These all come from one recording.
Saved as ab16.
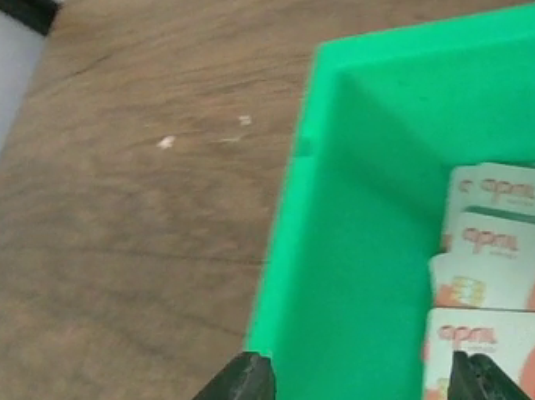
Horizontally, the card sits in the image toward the right.
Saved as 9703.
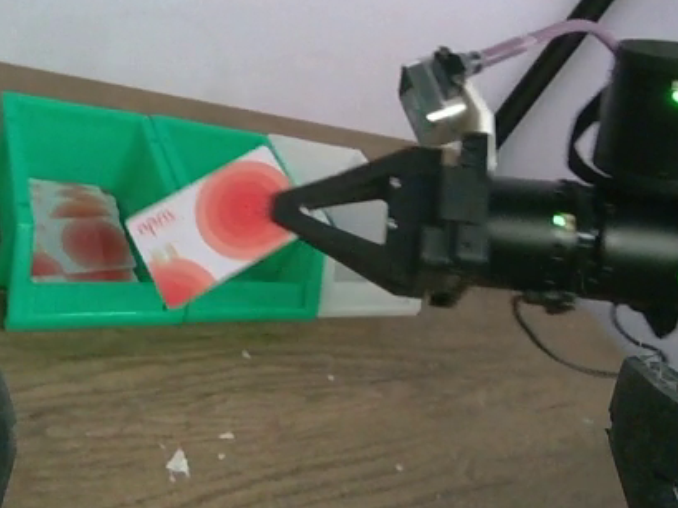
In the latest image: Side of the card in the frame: left.
